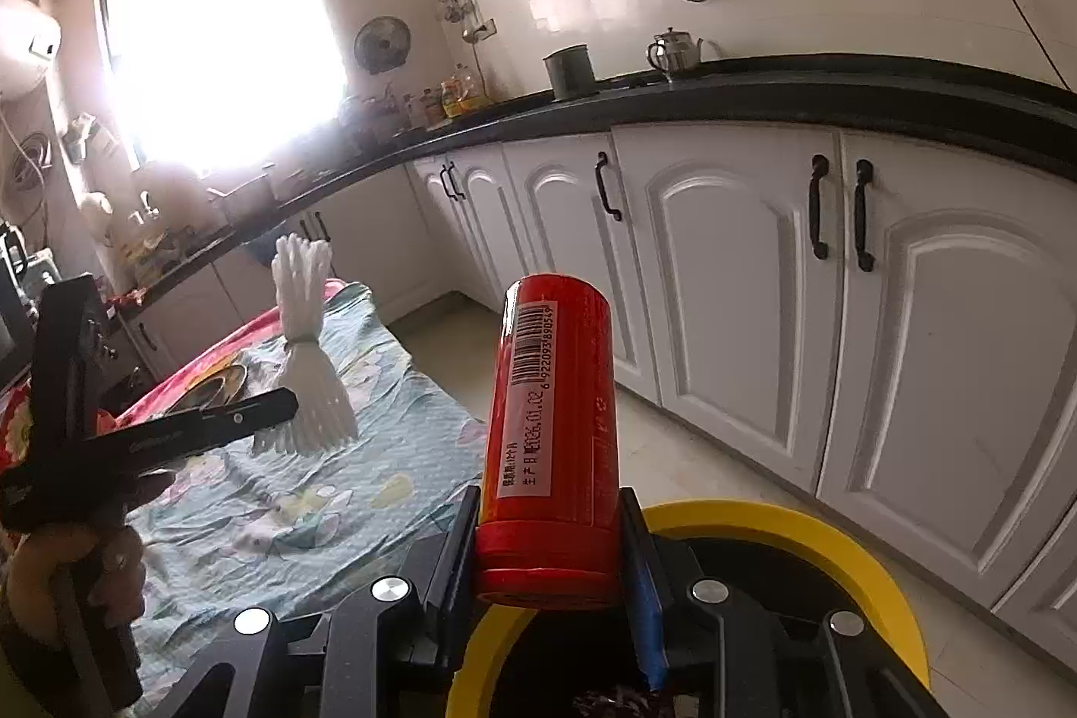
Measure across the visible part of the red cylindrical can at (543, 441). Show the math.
Actual size ≈ 3.2 cm
Opposite edges: (487, 443), (616, 440)
Size in pixels = sqrt((616 - 487)^2 + (443 - 440)^2) = 129 px
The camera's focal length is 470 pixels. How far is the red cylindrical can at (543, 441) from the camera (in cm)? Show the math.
Depth = focal length * actual size / size in pixels = 470 * 3.2 / 129 = 11.7 cm
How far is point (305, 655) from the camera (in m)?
0.064
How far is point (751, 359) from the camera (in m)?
0.690
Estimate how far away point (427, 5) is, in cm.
172.3
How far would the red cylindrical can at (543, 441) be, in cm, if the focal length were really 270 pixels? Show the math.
Depth = focal length * actual size / size in pixels = 270 * 3.2 / 129 = 6.7 cm
